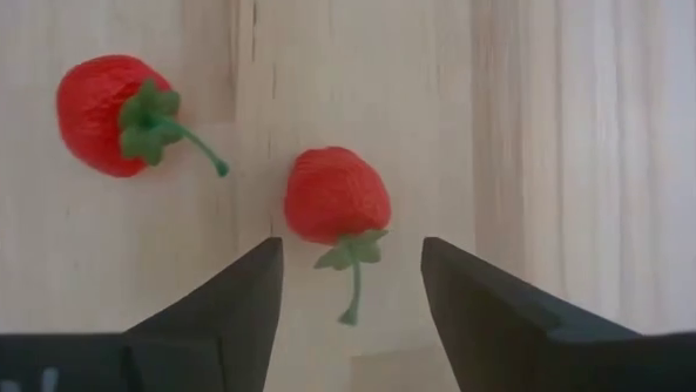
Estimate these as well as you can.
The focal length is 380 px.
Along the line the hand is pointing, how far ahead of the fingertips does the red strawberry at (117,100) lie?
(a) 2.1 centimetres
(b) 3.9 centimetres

a

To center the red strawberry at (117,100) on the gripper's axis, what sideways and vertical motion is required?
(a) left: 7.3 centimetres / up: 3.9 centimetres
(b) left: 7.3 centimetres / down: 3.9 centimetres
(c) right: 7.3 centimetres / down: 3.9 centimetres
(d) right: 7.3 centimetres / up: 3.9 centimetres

a

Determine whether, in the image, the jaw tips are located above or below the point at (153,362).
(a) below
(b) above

b

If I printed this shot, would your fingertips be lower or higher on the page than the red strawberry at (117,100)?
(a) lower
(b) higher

a

